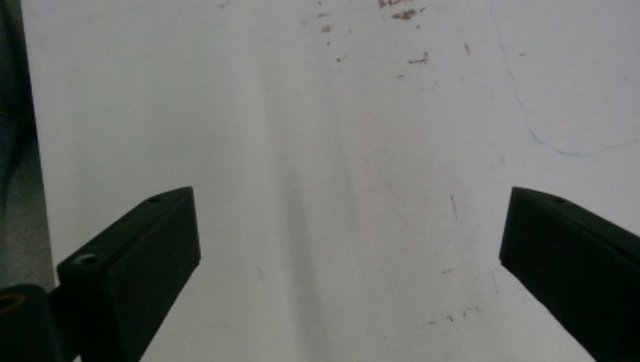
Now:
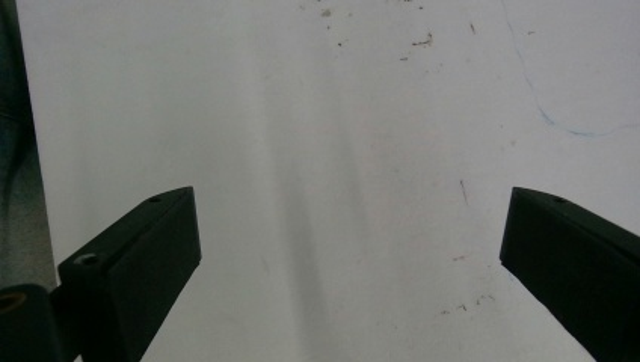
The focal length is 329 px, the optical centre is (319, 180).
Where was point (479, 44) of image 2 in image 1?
[473, 64]
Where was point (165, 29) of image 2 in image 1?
[168, 39]
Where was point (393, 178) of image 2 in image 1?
[386, 192]
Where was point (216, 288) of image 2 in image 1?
[212, 295]
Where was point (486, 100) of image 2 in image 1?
[478, 118]
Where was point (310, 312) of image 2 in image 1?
[302, 320]
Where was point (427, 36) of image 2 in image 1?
[424, 55]
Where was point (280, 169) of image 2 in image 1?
[277, 180]
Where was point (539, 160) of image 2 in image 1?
[527, 178]
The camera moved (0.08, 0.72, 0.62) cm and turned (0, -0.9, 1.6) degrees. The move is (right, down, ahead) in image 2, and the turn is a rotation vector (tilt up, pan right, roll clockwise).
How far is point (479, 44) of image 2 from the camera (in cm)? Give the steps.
Same point in image 1: (473, 64)
Lens distortion: small
Without the rotation = (473, 64) rotated by (0, 0.9, -1.6) degrees = (476, 59)
Disparity in y = 59 - 44 = 15 px
Pixels from centre = 59 - 180 = -121 px
Depth = (focal length · move down - pixels from centre · move ahead) / disparity = (329 · 0.72 - (-121) · 0.62) / 15 = (236.88 - (-75.02)) / 15 = 311.9 / 15 = 20.8 cm
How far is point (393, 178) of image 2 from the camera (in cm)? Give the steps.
Same point in image 1: (386, 192)
Lens distortion: small
Without the rotation = (386, 192) rotated by (0, 0.9, -1.6) degrees = (392, 190)
Disparity in y = 190 - 178 = 12 px
Pixels from centre = 190 - 180 = 10 px
Depth = (focal length · move down - pixels from centre · move ahead) / disparity = (329 · 0.72 - 10 · 0.62) / 12 = (236.88 - 6.2) / 12 = 230.68 / 12 = 19.2 cm
